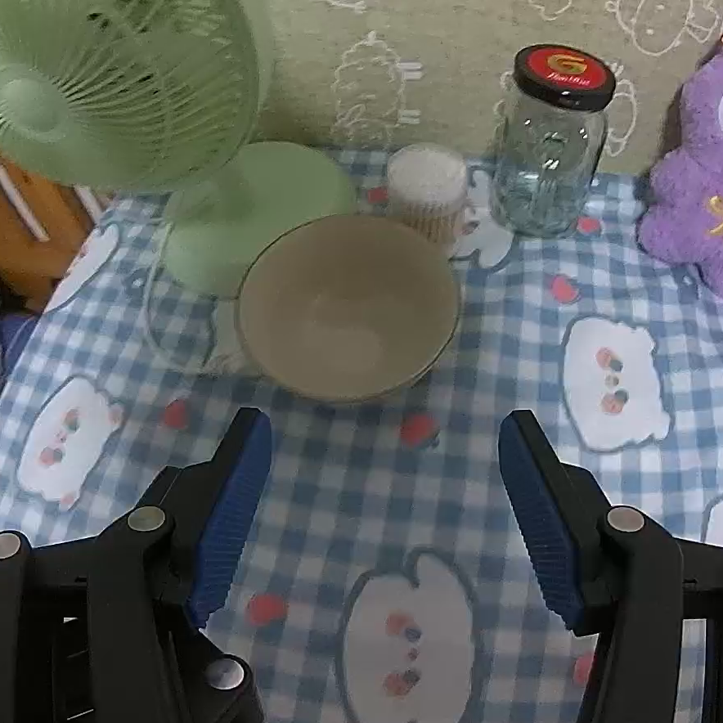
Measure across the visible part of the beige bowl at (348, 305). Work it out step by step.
Physical size ≈ 12.7 cm
Edges: (239, 335), (455, 281)
Size in pixels = sqrt((455 - 239)^2 + (335 - 281)^2) = 223 px
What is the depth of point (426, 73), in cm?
39.7
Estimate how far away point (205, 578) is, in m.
0.07
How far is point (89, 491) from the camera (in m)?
0.28
